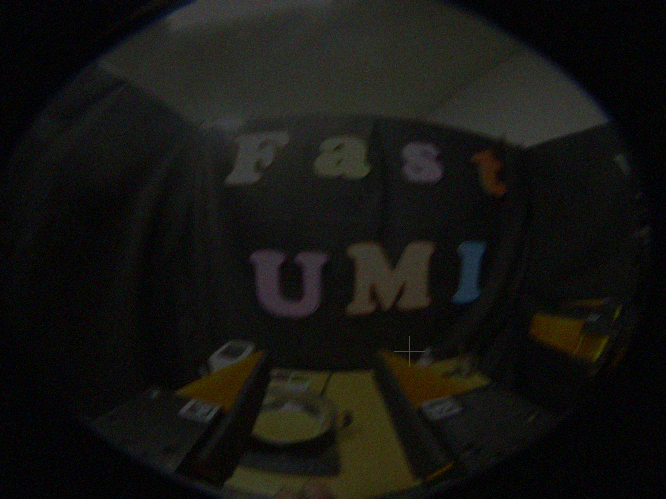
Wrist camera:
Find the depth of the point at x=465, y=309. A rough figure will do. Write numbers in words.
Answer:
Thirty-two inches.
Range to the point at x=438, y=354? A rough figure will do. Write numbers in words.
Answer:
Thirty-two inches.
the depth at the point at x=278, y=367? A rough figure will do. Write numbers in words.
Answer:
Thirty-two inches.
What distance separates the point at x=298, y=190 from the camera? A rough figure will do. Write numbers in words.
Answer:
Thirty-three inches.
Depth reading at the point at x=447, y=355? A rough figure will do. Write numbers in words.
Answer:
Thirty-two inches.
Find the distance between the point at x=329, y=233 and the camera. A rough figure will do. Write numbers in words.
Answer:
Thirty-two inches.
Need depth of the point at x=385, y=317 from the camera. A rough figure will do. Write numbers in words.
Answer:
Thirty-two inches.
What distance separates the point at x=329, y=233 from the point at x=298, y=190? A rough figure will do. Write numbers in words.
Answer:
Nine inches.
